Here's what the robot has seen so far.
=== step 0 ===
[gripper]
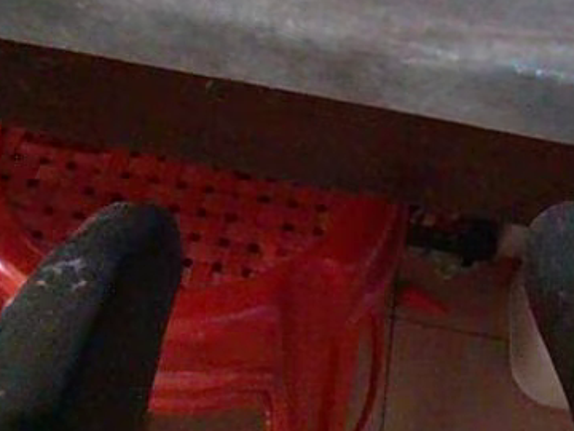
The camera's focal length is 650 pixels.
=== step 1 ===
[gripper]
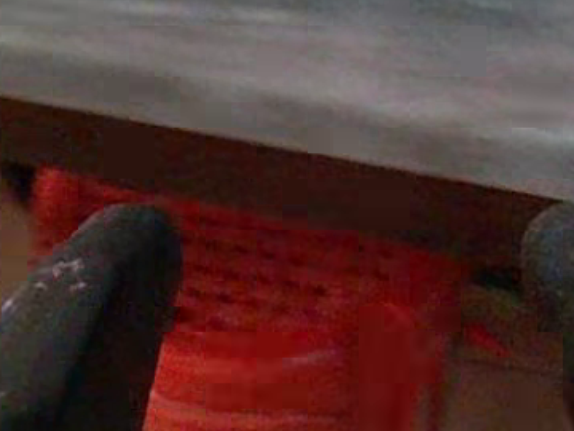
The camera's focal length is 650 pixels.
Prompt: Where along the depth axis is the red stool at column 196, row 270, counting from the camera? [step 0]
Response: The distance between the lens and the red stool at column 196, row 270 is 37.5 cm.

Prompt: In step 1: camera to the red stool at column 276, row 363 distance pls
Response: The red stool at column 276, row 363 is at a depth of 35.9 cm.

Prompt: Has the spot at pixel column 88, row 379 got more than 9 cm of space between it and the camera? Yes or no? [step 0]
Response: No.

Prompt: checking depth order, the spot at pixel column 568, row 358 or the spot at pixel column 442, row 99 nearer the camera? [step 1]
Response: Of the spot at pixel column 568, row 358 and the spot at pixel column 442, row 99, the lower depth value goes to the spot at pixel column 568, row 358.

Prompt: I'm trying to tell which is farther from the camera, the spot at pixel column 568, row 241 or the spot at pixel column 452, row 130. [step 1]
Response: For the spot at pixel column 568, row 241 versus the spot at pixel column 452, row 130, the deeper object is the spot at pixel column 452, row 130.

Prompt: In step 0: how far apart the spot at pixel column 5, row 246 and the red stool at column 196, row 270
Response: The vector from the spot at pixel column 5, row 246 to the red stool at column 196, row 270 has a length of 11.5 cm.

